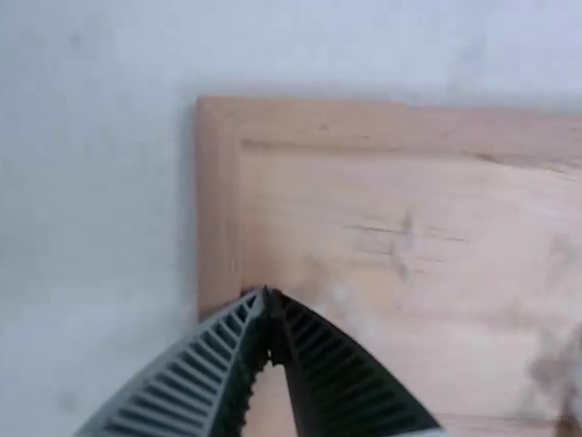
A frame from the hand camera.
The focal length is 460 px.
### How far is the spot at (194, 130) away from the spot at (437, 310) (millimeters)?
80 mm

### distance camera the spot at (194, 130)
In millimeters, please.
102 mm

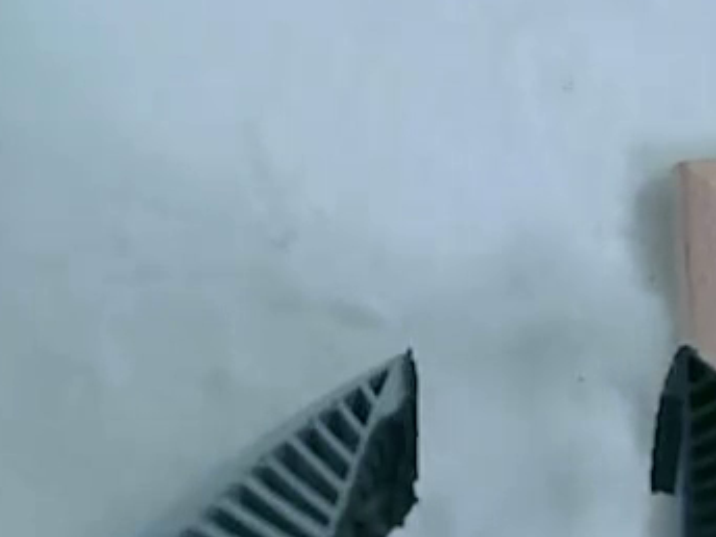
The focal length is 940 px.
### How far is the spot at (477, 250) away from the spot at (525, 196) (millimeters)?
11 mm

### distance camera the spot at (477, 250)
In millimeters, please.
137 mm

